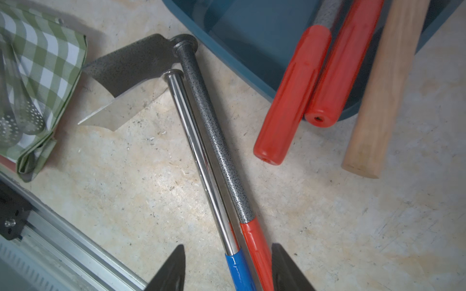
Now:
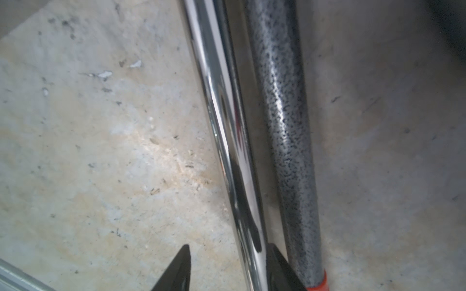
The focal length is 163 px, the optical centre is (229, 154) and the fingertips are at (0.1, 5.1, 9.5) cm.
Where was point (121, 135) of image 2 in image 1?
[157, 162]
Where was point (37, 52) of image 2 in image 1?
[127, 134]
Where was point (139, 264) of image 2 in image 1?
[164, 234]
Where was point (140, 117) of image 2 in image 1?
[165, 153]
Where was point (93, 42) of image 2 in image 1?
[148, 127]
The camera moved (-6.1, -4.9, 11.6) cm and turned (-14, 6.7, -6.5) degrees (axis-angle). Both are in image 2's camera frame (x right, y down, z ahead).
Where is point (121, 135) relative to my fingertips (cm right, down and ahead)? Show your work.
Same point in image 1: (157, 162)
Lens distortion: small, but non-square pixels can throw off triangulation
Depth ~ 11.0 cm
Right of the camera = (x - centre x) * depth / focal length = (121 - 229) * 11.0 / 163 = -7.3 cm
Down from the camera = (y - centre y) * depth / focal length = (135 - 154) * 11.0 / 163 = -1.3 cm
From the fingertips = (right, down, depth) - fingertips = (-7.3, -1.3, 11.0) - (0.1, 5.1, 9.5) = (-7.4, -6.4, 1.5) cm
Between the fingers? no
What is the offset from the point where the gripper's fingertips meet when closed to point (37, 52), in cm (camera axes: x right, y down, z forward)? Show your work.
Same point in image 1: (127, 134)
Lens distortion: small
Without the rotation = (127, 134) rotated by (14, -6.7, 6.5) degrees = (95, 73)
Parallax in x = 95 - 37 = 58 px
Pixels from centre = 95 - 229 = -134 px
Depth = (focal length * move right - pixels from centre * move ahead) / parallax = (163 * (-6.1) - (-134) * 11.6) / 58 = (-994.3 - (-1554.4)) / 58 = 560.1 / 58 = 9.7 cm
Right of the camera ~ -11.3 cm
Down from the camera ~ -5.7 cm
From the fingertips = (right, down, depth) - fingertips = (-11.3, -5.7, 9.7) - (0.1, 5.1, 9.5) = (-11.4, -10.8, 0.2) cm
Between the fingers? no
